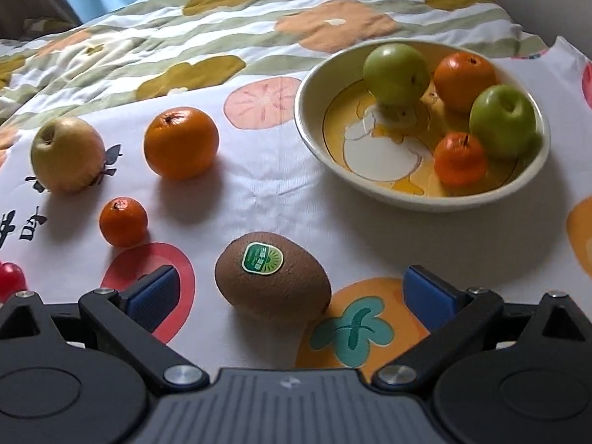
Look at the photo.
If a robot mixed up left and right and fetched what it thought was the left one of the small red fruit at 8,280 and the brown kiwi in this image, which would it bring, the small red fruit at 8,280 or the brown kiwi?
the brown kiwi
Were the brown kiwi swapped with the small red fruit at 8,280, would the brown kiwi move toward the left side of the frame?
yes
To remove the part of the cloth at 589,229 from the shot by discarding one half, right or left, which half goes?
right
